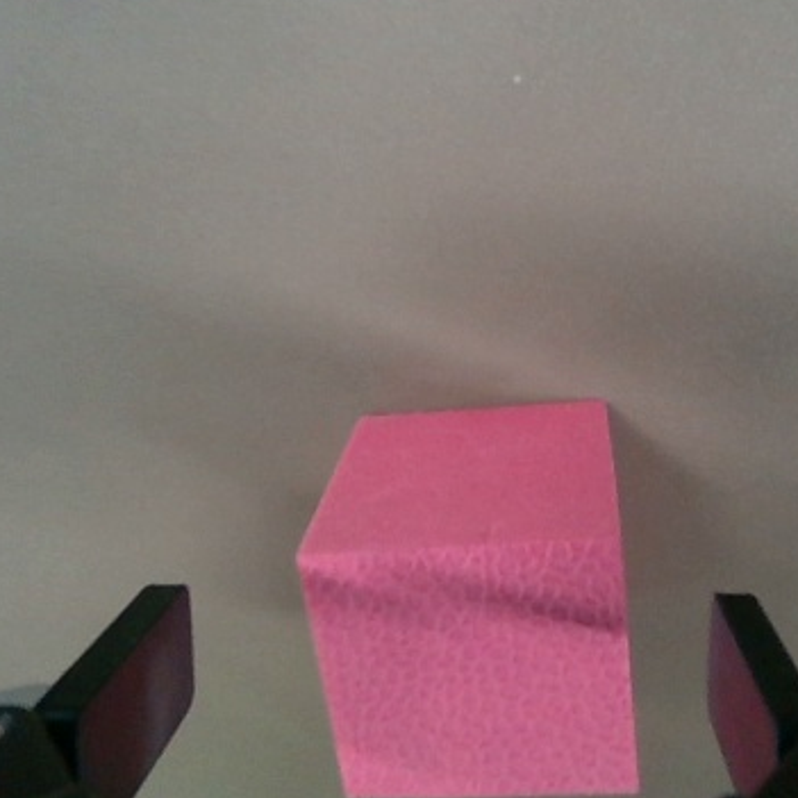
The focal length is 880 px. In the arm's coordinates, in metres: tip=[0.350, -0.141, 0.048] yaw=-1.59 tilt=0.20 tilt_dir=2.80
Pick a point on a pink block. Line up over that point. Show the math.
Pink block: at (462, 544)
Spot straight below the gripper: (452, 633)
Error right in the picture: about 0.003 m
Error up in the picture: about 0.018 m
Picture right, in the arm's axes = (cos(yaw), sin(yaw)) = (cos(-1.59), sin(-1.59)) = (-0.019, -1.000)
Picture up, in the arm's axes = (-sin(yaw), cos(yaw)) = (1.000, -0.019)
Move = error right * picture right + error up * picture up = 0.003 * (-0.019, -1.000) + 0.018 * (1.000, -0.019) = (0.018, -0.003) m
Goal = tip + move = (0.350, -0.141) + (0.018, -0.003) = (0.368, -0.144) m
Distance to move = sqrt(0.018^2 + (-0.003)^2) = 0.018 m
Lined up already (within 0.02 m)? 0.018 < 0.02, so yes
